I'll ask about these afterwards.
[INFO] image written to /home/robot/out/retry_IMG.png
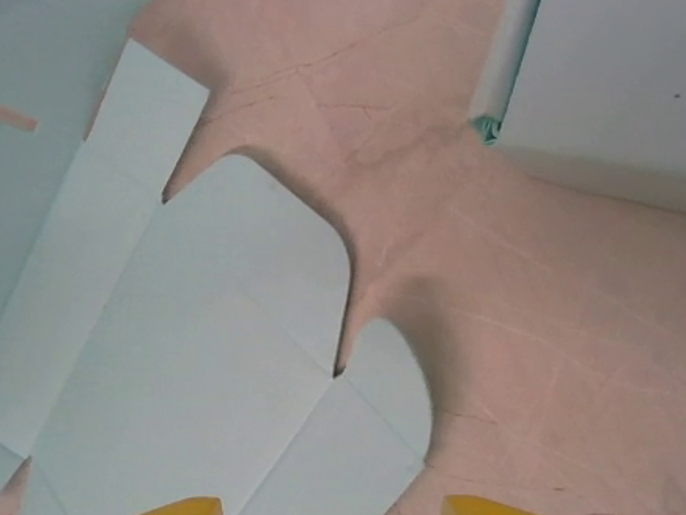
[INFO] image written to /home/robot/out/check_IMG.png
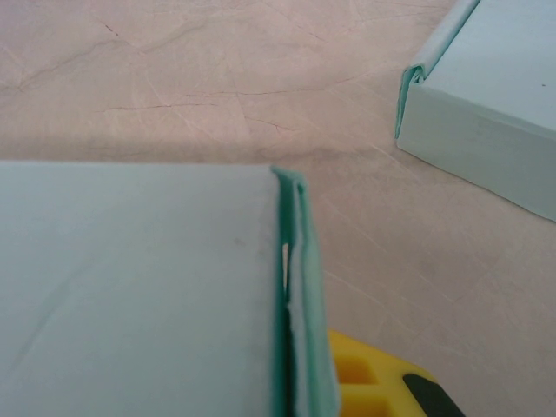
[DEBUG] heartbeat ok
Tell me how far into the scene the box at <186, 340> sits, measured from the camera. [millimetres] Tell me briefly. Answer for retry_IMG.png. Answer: Depth: 233mm.
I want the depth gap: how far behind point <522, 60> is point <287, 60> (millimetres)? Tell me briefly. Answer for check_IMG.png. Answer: About 75mm further away.
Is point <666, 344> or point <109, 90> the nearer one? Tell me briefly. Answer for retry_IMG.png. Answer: Should be point <666, 344>.
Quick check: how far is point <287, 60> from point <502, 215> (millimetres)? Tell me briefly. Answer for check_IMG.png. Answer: That's roughly 128mm.
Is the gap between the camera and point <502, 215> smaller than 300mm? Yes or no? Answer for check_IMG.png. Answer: yes
